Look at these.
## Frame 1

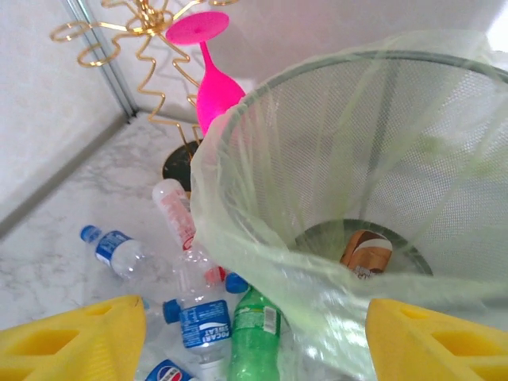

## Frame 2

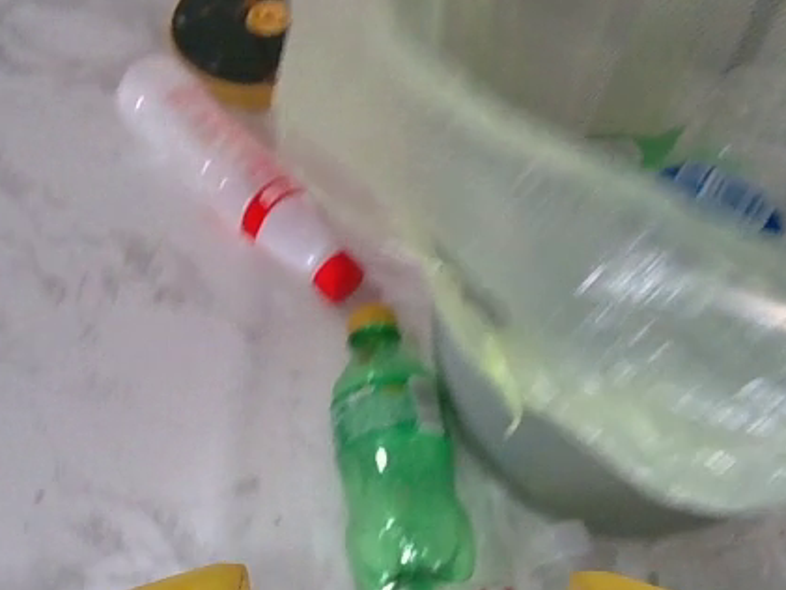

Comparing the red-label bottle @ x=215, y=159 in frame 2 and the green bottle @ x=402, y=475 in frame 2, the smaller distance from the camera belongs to the green bottle.
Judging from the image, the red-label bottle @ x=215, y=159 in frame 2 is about 0.210 m long.
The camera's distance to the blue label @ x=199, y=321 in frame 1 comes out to 0.379 m.
